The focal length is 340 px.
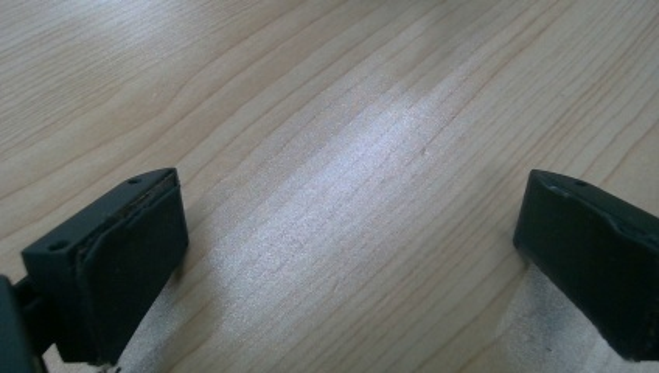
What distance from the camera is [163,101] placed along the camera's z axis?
0.375 feet

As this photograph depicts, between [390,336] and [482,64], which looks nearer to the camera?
[390,336]

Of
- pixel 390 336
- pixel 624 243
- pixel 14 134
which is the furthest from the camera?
pixel 14 134

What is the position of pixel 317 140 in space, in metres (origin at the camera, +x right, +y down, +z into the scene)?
(-0.004, -0.015, 0.110)

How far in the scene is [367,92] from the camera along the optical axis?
0.385ft

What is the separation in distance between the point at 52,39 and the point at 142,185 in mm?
98

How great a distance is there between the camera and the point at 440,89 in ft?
0.39

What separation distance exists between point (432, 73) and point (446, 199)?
48 millimetres

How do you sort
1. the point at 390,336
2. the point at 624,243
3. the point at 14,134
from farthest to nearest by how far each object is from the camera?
the point at 14,134 → the point at 390,336 → the point at 624,243

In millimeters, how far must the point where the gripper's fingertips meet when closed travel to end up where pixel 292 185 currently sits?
23

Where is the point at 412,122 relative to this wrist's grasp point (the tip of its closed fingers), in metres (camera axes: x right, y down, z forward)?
(0.018, -0.024, 0.001)

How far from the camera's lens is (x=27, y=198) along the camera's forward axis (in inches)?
3.95

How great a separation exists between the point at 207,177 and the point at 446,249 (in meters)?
0.07

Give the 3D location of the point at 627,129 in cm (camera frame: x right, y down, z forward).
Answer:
(10.1, -1.9, 11.3)

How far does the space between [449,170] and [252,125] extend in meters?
0.07

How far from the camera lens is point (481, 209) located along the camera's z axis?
102 mm

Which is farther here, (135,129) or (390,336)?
(135,129)

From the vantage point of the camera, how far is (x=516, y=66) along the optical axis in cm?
12.3

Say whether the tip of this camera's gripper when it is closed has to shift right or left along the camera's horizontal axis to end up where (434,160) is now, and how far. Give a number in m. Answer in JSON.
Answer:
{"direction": "right", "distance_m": 0.024}

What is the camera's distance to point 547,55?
12.6 centimetres

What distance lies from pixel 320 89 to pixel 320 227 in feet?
0.16

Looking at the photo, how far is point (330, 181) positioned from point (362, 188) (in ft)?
0.03

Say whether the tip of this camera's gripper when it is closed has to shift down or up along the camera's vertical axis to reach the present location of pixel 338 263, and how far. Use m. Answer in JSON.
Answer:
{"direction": "down", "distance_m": 0.020}

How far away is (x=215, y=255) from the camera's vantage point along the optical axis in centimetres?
9.5

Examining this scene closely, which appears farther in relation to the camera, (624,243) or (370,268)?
(370,268)

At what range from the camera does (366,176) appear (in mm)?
105

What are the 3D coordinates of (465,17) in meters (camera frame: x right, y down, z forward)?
(0.054, -0.067, 0.132)
